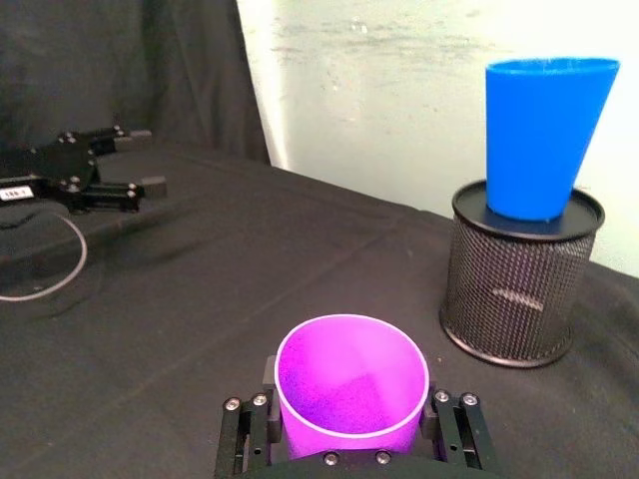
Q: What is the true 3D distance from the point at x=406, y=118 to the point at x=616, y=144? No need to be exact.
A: Straight line: 34 cm.
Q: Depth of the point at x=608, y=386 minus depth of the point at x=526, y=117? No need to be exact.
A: The point at x=608, y=386 sits 4 cm further back.
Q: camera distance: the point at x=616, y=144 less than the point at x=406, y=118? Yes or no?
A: yes
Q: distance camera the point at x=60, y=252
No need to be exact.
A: 43 cm from the camera.
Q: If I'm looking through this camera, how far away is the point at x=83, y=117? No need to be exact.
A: 75 cm, roughly.
